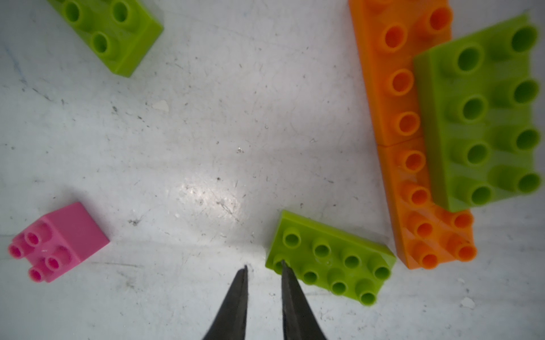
**Which side of the lime-green lego brick located at (337,261), right or left in the camera view, faces away from the pink square brick located at (65,236)?**
right

**After mirroring the image left-to-right, would the orange bar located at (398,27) sit to the right or left of the pink square brick located at (65,236)?**
left

**If this photo were rotated 360 degrees, which side would the orange bar be on, right or left?**
right

